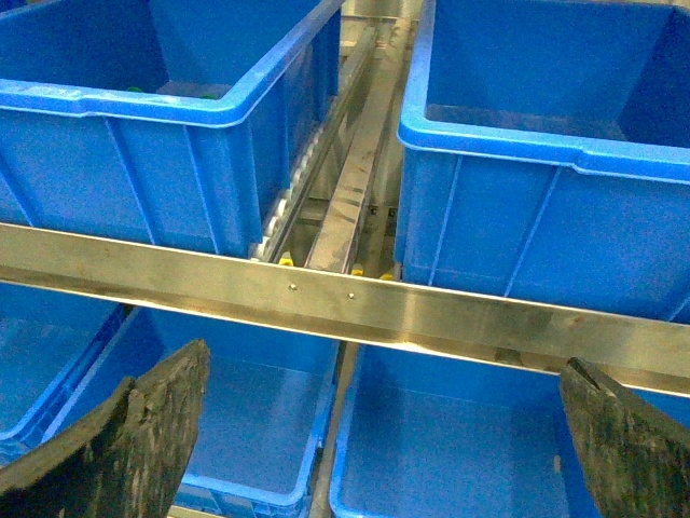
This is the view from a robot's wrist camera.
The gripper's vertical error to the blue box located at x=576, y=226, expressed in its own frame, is 7 centimetres down.
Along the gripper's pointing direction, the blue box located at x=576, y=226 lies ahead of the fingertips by 21 centimetres.
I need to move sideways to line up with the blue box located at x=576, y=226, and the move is 16 centimetres right.
